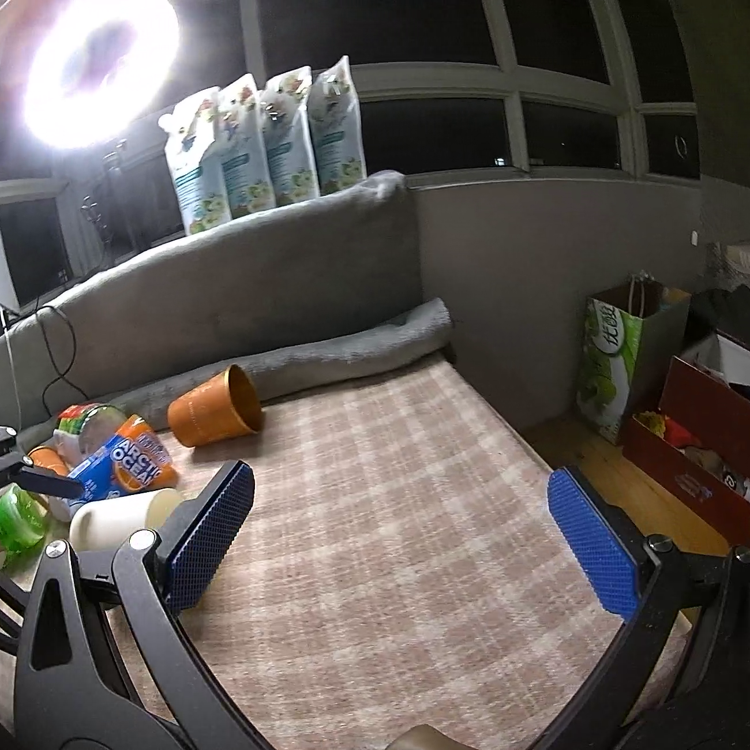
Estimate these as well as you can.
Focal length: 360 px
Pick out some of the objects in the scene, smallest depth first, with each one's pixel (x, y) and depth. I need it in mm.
instant noodle cup: [134, 460], 252 mm
orange cup: [227, 405], 294 mm
white detergent pouch: [192, 157], 379 mm
white detergent pouch: [282, 109], 400 mm
white detergent pouch: [333, 106], 419 mm
white detergent pouch: [247, 178], 420 mm
green paper bag: [630, 340], 449 mm

